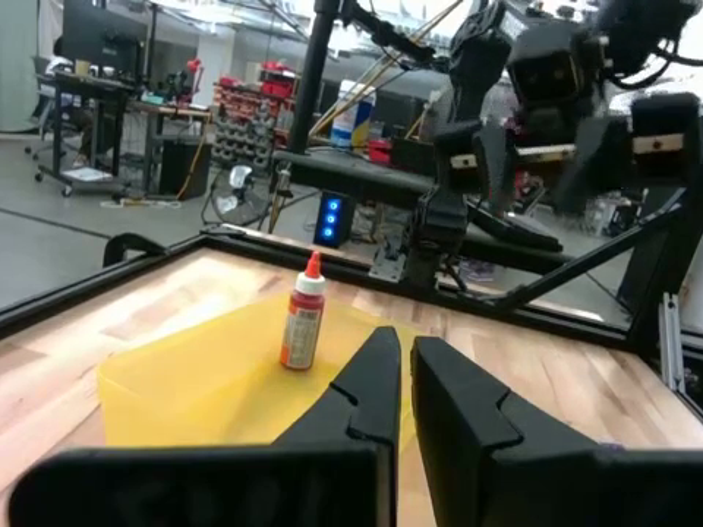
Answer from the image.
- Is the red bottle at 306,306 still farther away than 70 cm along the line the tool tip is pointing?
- No
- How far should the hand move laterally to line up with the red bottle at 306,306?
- Left: 0.073 m
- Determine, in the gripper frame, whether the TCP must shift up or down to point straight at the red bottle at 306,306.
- Down
